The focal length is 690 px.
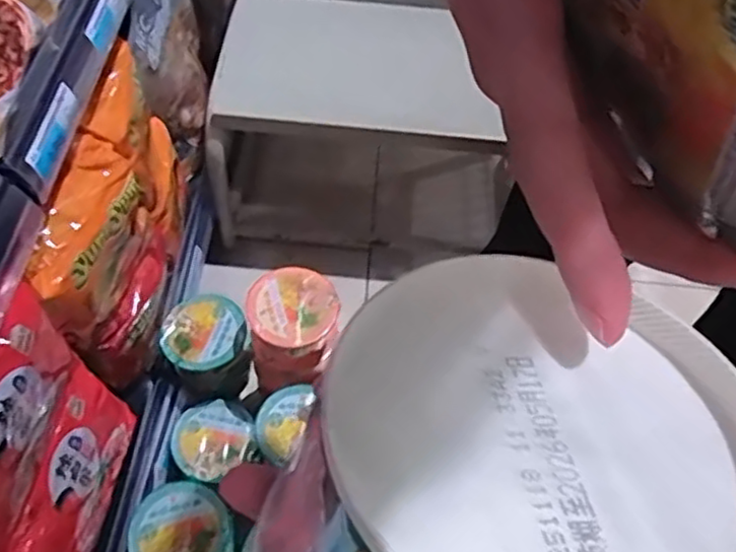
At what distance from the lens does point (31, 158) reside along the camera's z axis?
56.2 cm

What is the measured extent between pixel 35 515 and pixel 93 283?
0.215 m

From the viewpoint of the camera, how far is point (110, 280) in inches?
27.36

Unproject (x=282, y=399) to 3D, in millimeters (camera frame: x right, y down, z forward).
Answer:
(-96, 138, 769)

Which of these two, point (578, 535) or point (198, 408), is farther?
point (198, 408)

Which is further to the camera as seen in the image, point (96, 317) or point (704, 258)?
point (96, 317)

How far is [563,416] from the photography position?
0.425 ft

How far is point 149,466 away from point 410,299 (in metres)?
0.729

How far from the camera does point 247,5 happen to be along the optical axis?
3.311ft

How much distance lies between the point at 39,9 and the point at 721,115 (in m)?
0.603

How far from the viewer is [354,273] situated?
1111 mm

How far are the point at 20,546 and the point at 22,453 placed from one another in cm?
10.3

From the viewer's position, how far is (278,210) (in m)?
1.144

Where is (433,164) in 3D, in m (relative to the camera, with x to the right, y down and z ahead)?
(0.119, -0.201, 1.249)

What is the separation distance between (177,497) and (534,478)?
652mm

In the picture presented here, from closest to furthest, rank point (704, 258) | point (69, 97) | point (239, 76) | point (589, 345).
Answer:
1. point (589, 345)
2. point (704, 258)
3. point (69, 97)
4. point (239, 76)

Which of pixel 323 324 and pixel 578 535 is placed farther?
pixel 323 324

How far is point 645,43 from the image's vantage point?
6.13 inches

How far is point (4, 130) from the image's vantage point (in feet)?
1.777

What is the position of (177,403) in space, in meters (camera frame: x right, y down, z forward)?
(-0.230, 0.153, 0.823)

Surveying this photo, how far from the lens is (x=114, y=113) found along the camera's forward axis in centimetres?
73.2

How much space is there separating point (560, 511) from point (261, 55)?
0.925 metres

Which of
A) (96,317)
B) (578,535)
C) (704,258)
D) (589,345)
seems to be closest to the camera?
(578,535)
